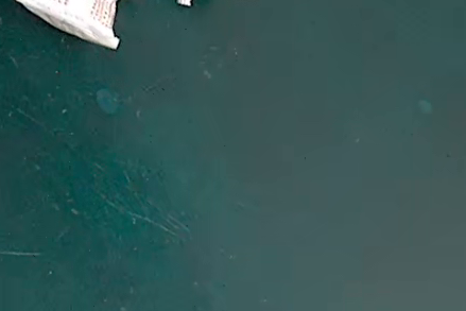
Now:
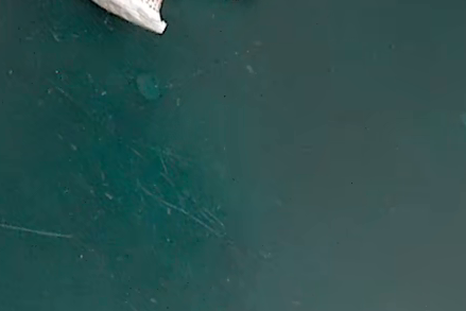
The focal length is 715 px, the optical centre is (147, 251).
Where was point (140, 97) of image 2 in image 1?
[100, 111]
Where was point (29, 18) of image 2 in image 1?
out of view
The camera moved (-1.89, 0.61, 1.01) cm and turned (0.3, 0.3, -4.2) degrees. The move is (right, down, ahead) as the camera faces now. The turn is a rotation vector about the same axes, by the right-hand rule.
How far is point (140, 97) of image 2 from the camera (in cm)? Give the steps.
In image 1: (100, 111)
Lens distortion: small, but non-square pixels can throw off triangulation
Depth by eye ≈ 37.6 cm
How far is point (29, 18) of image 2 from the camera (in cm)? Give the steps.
In image 1: out of view, so can't triangulate
Depth by eye ≈ 37.2 cm
